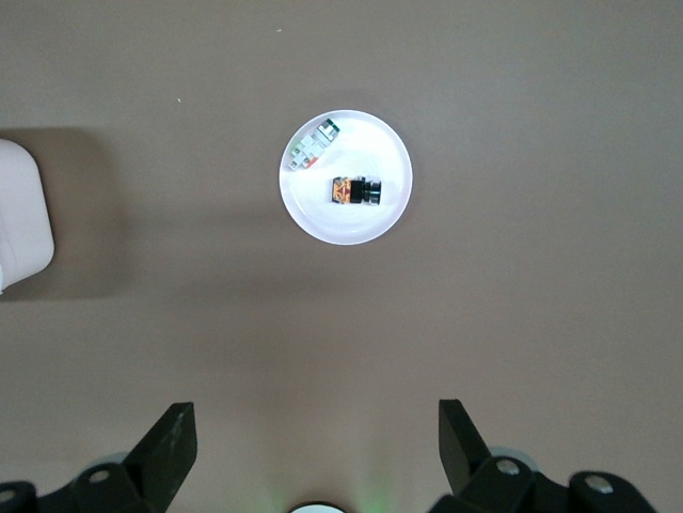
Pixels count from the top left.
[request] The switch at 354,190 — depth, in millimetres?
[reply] It's about 564 mm away.
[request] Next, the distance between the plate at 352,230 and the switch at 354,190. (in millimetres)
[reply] Looks like 64 mm.
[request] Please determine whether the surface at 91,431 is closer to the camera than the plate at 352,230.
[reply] no
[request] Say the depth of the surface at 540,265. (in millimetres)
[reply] The depth is 607 mm.
